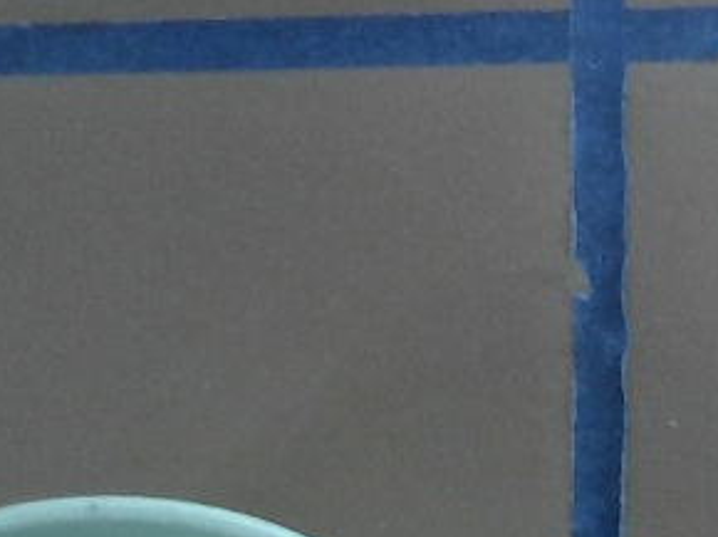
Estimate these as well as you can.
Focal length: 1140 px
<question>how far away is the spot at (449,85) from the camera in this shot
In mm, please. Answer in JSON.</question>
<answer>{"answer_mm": 211}</answer>
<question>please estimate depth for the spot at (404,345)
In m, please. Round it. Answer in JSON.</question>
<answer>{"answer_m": 0.20}</answer>
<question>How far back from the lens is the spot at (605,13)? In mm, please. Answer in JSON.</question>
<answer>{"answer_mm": 208}</answer>
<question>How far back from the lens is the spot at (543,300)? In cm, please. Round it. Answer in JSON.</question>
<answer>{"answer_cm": 20}</answer>
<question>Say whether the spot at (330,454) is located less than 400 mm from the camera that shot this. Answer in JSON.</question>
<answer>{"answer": true}</answer>
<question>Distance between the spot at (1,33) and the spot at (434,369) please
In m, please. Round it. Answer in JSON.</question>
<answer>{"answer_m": 0.10}</answer>
